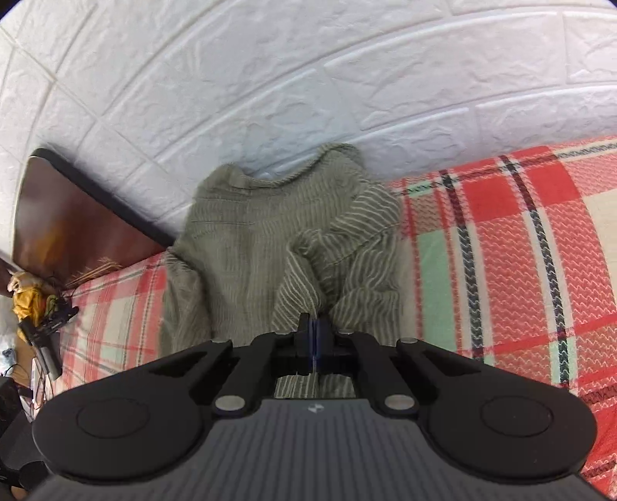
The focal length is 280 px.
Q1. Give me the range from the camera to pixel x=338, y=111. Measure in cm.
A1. 20.2 centimeters

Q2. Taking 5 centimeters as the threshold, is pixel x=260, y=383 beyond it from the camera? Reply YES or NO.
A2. YES

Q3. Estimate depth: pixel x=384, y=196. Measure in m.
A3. 0.167 meters

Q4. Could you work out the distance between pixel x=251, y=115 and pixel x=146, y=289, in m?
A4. 0.267 meters

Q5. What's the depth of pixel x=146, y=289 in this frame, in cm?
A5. 34.0 centimeters

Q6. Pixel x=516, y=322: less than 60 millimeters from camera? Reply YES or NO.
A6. NO

